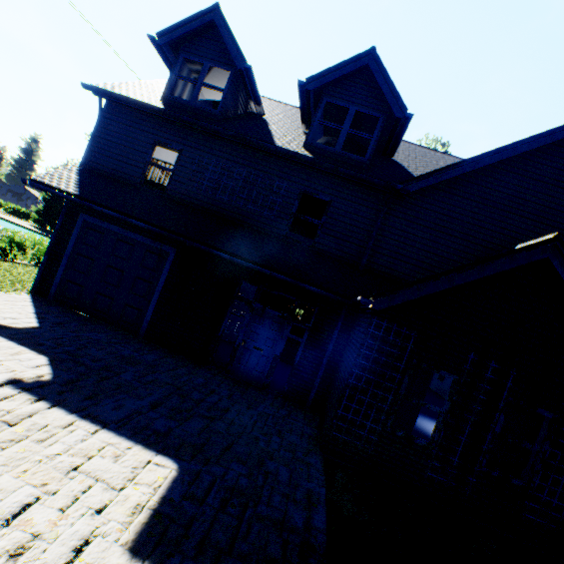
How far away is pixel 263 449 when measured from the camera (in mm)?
5870

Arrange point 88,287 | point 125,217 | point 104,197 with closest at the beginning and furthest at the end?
point 125,217
point 104,197
point 88,287

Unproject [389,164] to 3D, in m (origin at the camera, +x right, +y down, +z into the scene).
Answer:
(3.65, -3.95, 10.89)

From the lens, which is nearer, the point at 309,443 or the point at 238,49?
the point at 309,443

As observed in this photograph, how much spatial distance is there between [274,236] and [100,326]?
5.89 meters

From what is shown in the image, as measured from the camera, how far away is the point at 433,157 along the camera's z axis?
13.4m

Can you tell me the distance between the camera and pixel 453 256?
9.11 m

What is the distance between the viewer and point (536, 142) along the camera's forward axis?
28.7 ft

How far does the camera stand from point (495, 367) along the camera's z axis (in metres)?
6.42

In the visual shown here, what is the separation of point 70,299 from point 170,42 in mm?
8782

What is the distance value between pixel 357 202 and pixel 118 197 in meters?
7.10

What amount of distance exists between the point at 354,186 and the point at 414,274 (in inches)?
124

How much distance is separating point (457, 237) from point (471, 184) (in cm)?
159

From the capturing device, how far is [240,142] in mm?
10004

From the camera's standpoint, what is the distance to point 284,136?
10.8m

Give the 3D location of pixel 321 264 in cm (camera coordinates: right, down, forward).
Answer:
(114, -49, 908)

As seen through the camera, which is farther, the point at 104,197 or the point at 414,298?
the point at 104,197

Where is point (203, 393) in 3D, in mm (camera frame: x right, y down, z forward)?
(-1854, 2652, 7464)

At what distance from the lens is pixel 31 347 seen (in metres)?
6.57

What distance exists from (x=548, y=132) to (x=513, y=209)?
6.84ft

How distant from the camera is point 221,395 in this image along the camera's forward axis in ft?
25.4

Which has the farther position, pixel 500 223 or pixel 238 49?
pixel 238 49

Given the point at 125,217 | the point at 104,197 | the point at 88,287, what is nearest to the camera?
the point at 125,217
